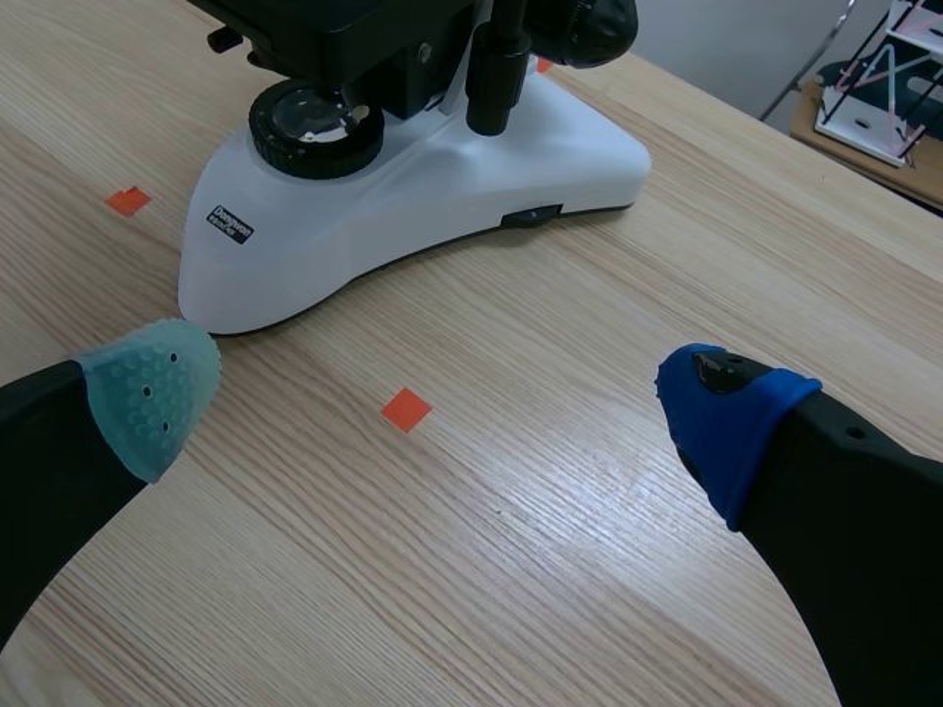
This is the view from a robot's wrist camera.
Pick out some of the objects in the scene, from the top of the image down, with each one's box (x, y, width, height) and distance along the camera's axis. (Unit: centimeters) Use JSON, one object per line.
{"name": "white and black microscope", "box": [178, 0, 472, 334], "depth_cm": 29.5}
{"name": "orange square sticker", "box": [106, 187, 44, 30], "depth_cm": 34.0}
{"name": "orange square sticker", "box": [382, 389, 50, 44], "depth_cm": 30.2}

